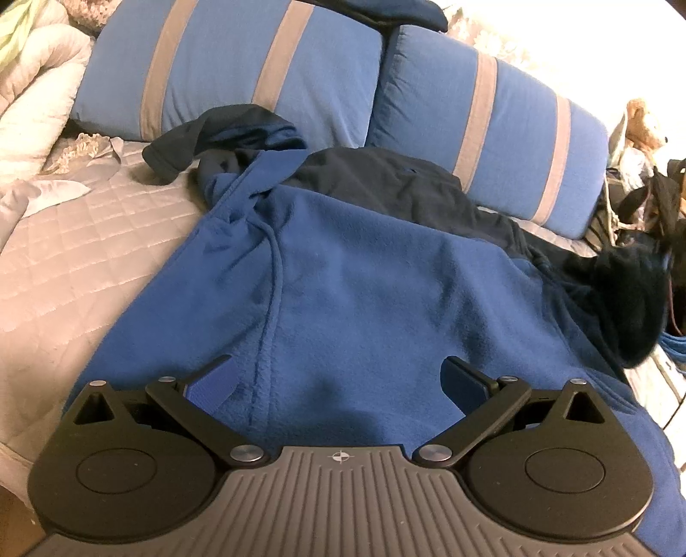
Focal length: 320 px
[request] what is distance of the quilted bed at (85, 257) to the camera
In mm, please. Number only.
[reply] 235
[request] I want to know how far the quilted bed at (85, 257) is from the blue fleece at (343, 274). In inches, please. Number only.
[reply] 9.8
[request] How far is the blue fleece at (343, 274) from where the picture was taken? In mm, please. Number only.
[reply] 261
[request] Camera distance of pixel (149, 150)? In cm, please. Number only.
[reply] 33.5
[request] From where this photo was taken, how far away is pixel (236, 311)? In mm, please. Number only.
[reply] 213
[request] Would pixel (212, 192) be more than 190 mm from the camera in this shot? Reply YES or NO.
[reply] YES.
